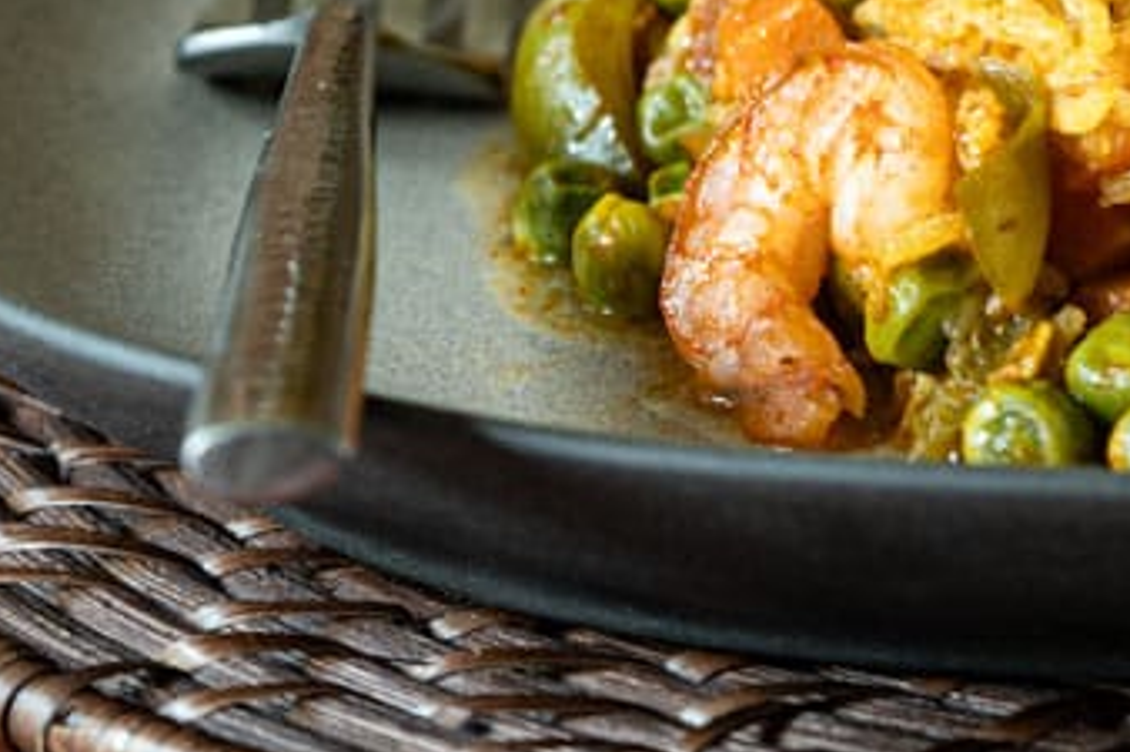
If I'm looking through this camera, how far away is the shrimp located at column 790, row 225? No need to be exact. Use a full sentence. Seen from the camera, the shrimp located at column 790, row 225 lies at a depth of 74cm.
